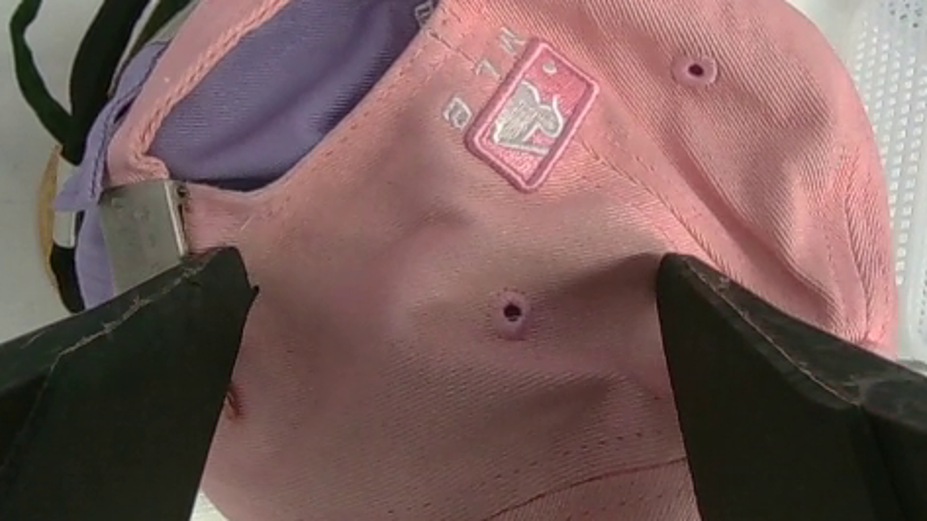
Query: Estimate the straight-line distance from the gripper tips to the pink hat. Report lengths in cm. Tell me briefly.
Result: Measured from the fingertips, the pink hat is 3.0 centimeters away.
